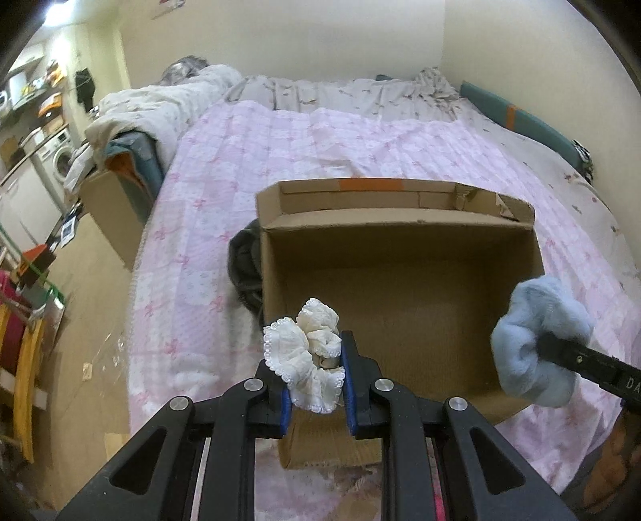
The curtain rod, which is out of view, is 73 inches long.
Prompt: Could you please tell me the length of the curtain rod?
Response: The curtain rod is 73 inches long.

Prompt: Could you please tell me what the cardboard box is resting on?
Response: It is resting on a bed with a pale pink patterned cover.

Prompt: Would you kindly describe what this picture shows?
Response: A black gripper holds a white ruffled fabric item in front of an open cardboard box on a bed, while a fluffy light blue item is held by another black tool at the right.

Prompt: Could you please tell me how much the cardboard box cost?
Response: Sorry, the photo can't show that.

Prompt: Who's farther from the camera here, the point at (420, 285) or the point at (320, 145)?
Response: the point at (320, 145)

